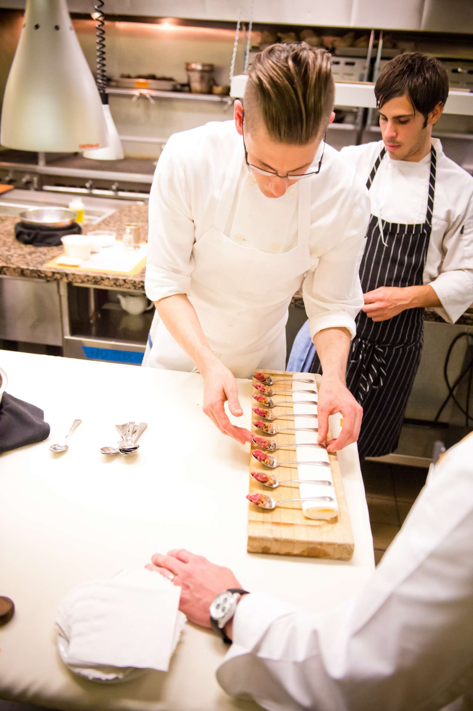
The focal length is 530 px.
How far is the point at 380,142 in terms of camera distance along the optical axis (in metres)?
2.01

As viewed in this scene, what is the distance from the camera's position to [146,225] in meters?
3.02

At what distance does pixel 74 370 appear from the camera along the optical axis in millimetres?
1461

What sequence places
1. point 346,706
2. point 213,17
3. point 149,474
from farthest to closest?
point 213,17 → point 149,474 → point 346,706

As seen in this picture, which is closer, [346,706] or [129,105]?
[346,706]

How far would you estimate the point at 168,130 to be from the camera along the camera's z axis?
197 inches

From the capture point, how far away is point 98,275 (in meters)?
2.29

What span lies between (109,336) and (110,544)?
5.60 feet

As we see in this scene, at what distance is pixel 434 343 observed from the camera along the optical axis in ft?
8.14

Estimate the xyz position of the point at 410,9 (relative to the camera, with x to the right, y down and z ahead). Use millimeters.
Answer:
(1275, -2540, 3898)

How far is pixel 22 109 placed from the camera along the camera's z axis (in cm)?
168

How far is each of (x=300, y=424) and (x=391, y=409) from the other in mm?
992

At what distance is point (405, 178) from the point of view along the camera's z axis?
6.28 ft

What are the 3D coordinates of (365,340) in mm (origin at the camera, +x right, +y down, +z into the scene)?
(492, -57, 2027)

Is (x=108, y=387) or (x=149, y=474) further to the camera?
(x=108, y=387)

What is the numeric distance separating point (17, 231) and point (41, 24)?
113cm

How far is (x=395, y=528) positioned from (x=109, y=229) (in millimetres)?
2120

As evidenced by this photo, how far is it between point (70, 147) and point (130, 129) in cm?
361

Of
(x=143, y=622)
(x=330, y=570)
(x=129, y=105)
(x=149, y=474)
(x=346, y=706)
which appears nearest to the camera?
(x=346, y=706)

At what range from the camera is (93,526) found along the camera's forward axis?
963 mm

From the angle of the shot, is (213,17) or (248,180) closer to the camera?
(248,180)

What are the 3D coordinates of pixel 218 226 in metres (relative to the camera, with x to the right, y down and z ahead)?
(-0.05, -0.33, 1.36)

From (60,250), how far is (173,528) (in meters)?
1.93
